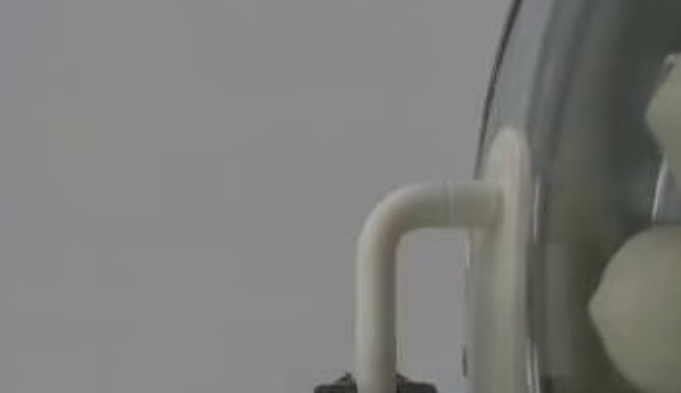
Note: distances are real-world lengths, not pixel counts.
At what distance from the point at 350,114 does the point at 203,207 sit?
5.42 inches

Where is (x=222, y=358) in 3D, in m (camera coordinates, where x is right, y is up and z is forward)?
(-0.090, -0.124, 0.492)

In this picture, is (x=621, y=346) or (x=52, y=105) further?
(x=52, y=105)

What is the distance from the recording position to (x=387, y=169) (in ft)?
1.70

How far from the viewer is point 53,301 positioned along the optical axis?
0.49 m

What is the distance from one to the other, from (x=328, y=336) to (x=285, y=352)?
3.5 centimetres

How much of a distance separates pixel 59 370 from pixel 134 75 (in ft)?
0.77

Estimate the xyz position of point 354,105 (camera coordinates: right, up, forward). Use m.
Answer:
(0.011, 0.072, 0.526)

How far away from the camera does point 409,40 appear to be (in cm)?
53.8

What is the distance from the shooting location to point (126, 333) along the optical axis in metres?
0.49

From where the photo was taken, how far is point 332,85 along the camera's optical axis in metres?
0.53

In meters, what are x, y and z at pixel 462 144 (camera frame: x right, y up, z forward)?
(0.098, 0.041, 0.526)

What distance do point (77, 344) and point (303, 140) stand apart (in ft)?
0.77

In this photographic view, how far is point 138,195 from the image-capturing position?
1.659ft

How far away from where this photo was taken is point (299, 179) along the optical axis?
0.52 meters

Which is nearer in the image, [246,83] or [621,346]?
[621,346]

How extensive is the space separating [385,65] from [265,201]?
0.481 feet

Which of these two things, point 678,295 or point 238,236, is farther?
point 238,236

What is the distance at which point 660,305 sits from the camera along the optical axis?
28.1cm

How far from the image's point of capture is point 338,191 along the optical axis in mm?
515

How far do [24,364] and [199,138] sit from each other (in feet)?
0.71
